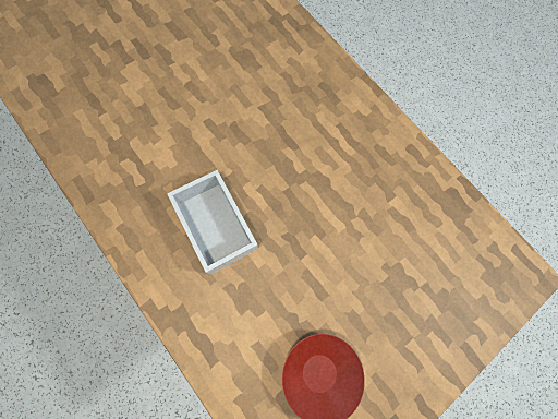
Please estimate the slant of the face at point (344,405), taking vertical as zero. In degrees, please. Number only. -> 49
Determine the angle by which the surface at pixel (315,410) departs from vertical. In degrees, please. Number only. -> 50
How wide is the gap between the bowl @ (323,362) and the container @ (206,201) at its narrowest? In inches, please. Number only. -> 6
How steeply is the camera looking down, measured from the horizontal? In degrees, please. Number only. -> 74
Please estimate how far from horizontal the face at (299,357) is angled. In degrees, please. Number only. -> 39
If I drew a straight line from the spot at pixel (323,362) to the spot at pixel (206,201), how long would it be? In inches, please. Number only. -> 13
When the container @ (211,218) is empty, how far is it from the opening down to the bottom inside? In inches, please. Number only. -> 2
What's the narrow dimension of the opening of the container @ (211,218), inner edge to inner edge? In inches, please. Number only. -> 3
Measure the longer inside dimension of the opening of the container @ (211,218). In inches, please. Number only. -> 5
